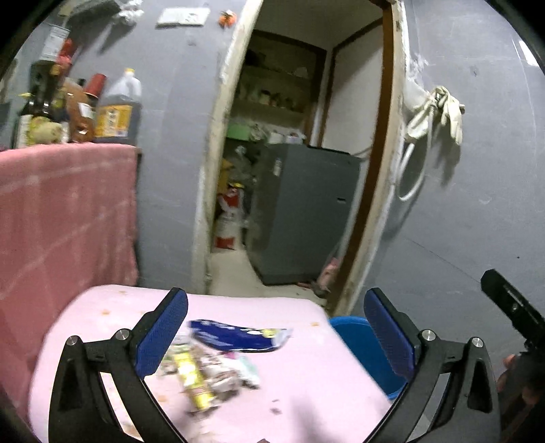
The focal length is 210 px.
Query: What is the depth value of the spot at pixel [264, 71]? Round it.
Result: 158 cm.
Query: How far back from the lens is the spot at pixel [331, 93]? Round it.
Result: 157 cm.
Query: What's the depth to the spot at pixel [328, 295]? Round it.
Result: 113 cm.
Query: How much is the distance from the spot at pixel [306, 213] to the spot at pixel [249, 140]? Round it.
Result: 89 cm.
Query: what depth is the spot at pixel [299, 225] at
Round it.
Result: 118 cm.
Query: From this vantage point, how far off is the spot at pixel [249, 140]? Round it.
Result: 163 cm.
